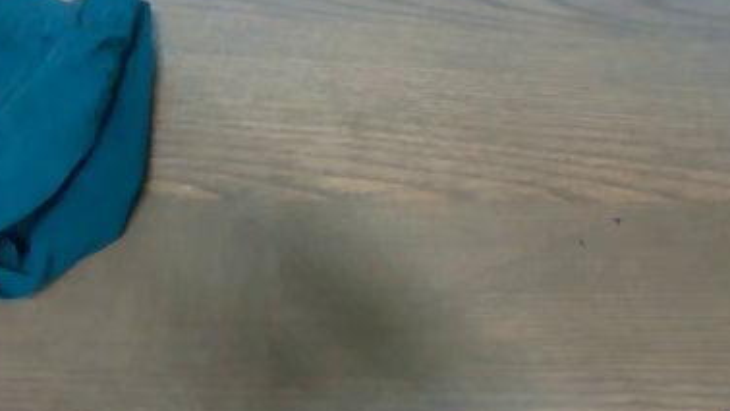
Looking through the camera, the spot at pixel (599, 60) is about 55.7 cm away.
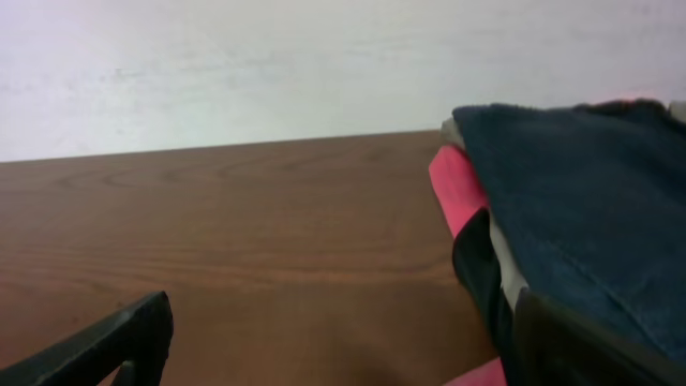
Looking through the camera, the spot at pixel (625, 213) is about 30.0 cm away.
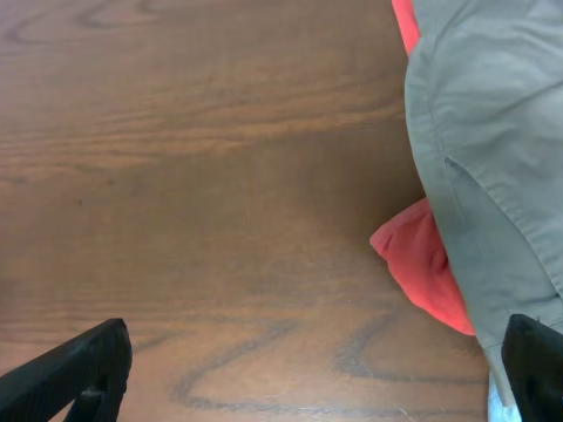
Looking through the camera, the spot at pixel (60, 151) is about 45.0 cm away.
